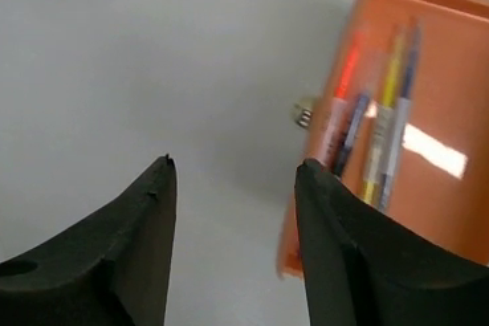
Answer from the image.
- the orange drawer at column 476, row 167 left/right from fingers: Right 142 millimetres.
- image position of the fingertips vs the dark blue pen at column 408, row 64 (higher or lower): Lower.
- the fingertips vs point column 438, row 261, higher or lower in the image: Higher.
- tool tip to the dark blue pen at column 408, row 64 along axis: 146 millimetres.
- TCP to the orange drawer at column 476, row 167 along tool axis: 88 millimetres.
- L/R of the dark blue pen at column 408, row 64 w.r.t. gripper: Right.
